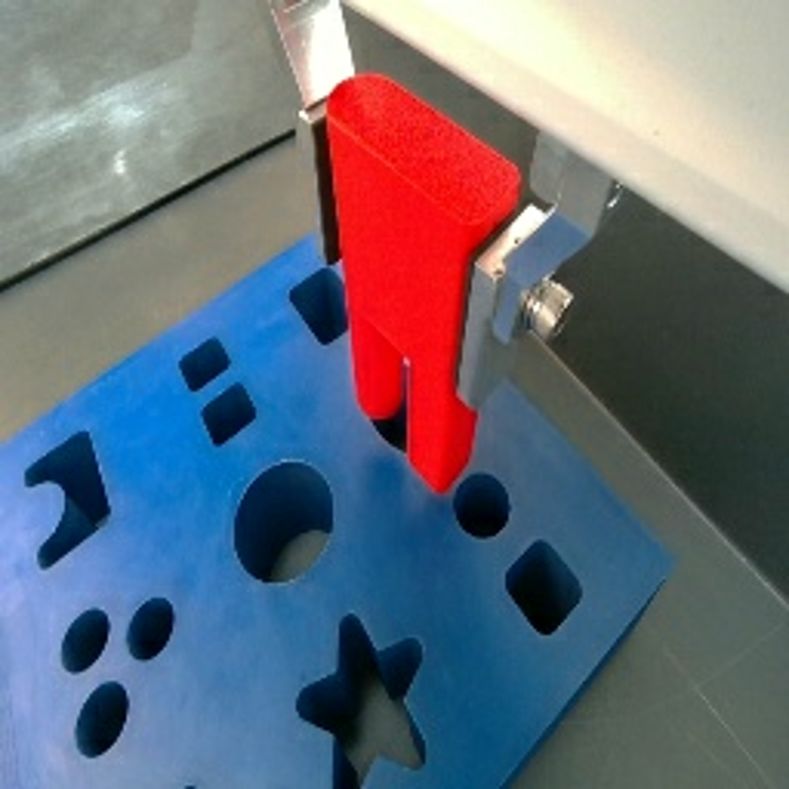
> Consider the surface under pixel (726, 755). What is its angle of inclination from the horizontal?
0°
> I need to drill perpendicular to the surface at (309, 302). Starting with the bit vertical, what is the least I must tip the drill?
89°
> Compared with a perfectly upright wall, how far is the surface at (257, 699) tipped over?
90°
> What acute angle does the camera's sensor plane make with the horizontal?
39°
